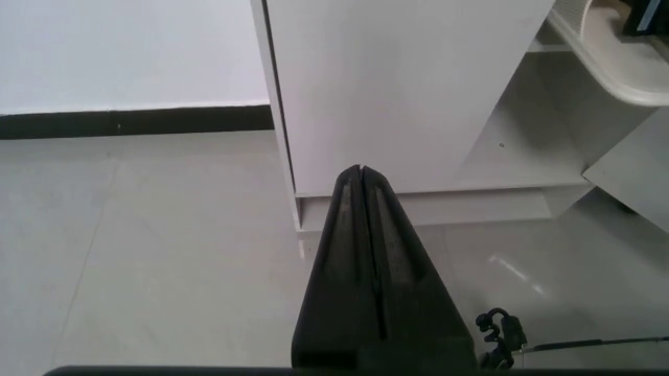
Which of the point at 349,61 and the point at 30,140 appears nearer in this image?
the point at 349,61

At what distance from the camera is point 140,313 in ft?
1.844

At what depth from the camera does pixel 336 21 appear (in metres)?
0.293

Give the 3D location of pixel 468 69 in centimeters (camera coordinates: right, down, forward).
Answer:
(13.8, -12.6, 34.6)

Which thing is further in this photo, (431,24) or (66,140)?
(66,140)

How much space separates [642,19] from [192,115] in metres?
0.704

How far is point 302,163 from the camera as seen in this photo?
455 mm

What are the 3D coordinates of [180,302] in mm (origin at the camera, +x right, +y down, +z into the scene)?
(-257, 184, 572)

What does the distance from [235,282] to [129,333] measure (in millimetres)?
180

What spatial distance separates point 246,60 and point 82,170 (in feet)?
1.371

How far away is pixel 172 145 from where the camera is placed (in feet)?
2.419

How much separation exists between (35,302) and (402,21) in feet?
2.321

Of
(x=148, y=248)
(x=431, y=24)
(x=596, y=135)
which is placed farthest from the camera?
(x=148, y=248)

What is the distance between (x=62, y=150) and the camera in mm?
724

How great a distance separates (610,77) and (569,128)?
1.027ft

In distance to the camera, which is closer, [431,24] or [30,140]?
[431,24]

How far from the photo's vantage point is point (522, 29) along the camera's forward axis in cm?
31.2

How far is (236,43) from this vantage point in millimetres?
592

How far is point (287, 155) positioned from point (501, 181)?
339 mm

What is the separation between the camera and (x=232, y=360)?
52.5cm

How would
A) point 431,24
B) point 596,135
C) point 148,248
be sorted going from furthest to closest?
point 148,248, point 596,135, point 431,24

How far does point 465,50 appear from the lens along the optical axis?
326mm

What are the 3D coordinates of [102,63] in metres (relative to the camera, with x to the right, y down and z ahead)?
(-0.413, -0.233, 0.609)
